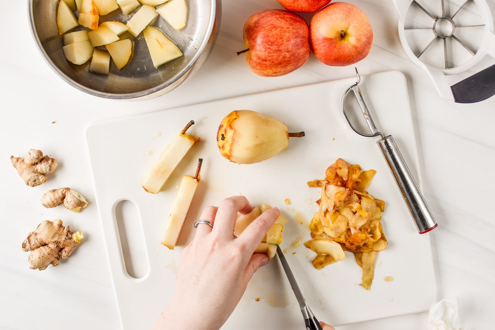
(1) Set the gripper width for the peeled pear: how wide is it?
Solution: 5.7 cm
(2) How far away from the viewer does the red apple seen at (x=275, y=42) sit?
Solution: 37.4 cm
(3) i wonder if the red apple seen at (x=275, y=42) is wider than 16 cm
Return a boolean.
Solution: false
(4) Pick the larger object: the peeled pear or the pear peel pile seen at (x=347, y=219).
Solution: the pear peel pile
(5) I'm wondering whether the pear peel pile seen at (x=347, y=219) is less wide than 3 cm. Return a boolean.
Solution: false
